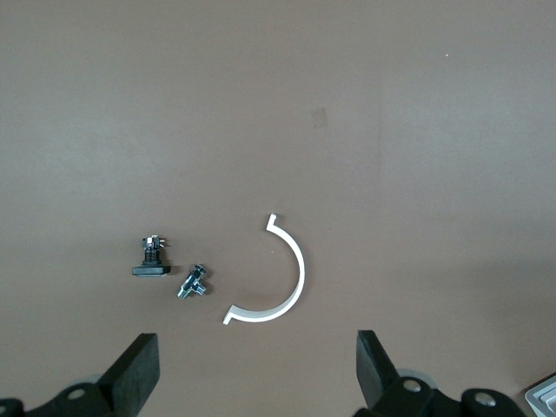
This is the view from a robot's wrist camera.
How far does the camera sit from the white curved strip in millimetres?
541
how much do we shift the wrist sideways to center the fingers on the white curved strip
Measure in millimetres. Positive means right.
-61
